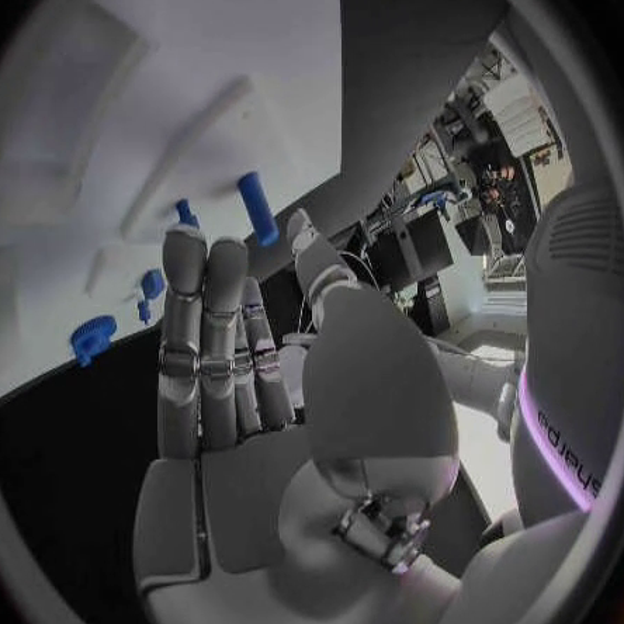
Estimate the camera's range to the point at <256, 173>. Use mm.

123 millimeters

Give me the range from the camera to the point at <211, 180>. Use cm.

10.2 centimeters

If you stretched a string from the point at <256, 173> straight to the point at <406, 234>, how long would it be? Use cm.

120.7 centimeters

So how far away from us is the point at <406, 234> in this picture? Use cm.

109.2 centimeters

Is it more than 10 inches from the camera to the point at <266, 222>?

no

